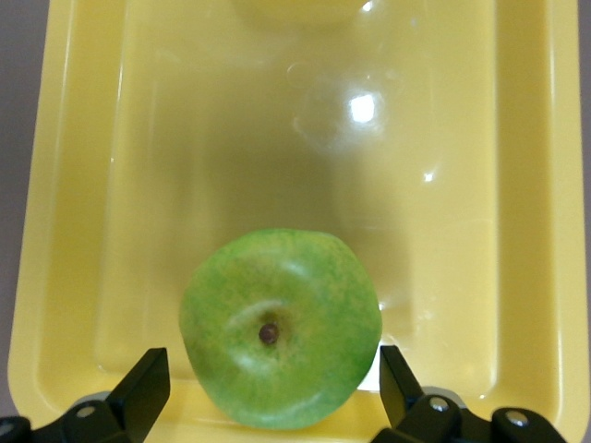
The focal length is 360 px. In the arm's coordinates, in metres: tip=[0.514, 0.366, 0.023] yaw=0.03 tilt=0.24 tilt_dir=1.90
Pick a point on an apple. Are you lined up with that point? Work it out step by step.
Apple: pixel (280, 316)
Spot straight below the gripper: (274, 352)
Error right in the picture: about 0.008 m
Error up in the picture: about 0.024 m
Picture right, in the arm's axes = (cos(yaw), sin(yaw)) = (cos(0.03), sin(0.03)) = (1.000, 0.030)
Picture up, in the arm's axes = (-sin(yaw), cos(yaw)) = (-0.030, 1.000)
Move = error right * picture right + error up * picture up = 0.008 * (1.000, 0.030) + 0.024 * (-0.030, 1.000) = (0.007, 0.024) m
New position = tip + move = (0.514, 0.366) + (0.007, 0.024) = (0.521, 0.390) m
Distance to move = sqrt(0.007^2 + 0.024^2) = 0.025 m
Lined up (within 0.02 m)? 0.025 >= 0.02, so no
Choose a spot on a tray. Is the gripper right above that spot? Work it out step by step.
Tray: pixel (409, 128)
Spot straight below the gripper: (274, 352)
Error right in the picture: about 0.072 m
Error up in the picture: about 0.114 m
Picture right, in the arm's axes = (cos(yaw), sin(yaw)) = (cos(0.03), sin(0.03)) = (1.000, 0.030)
Picture up, in the arm's axes = (-sin(yaw), cos(yaw)) = (-0.030, 1.000)
Move = error right * picture right + error up * picture up = 0.072 * (1.000, 0.030) + 0.114 * (-0.030, 1.000) = (0.069, 0.116) m
New position = tip + move = (0.514, 0.366) + (0.069, 0.116) = (0.583, 0.482) m
Distance to move = sqrt(0.069^2 + 0.116^2) = 0.135 m
Lined up (within 0.02 m)? 0.135 >= 0.02, so no
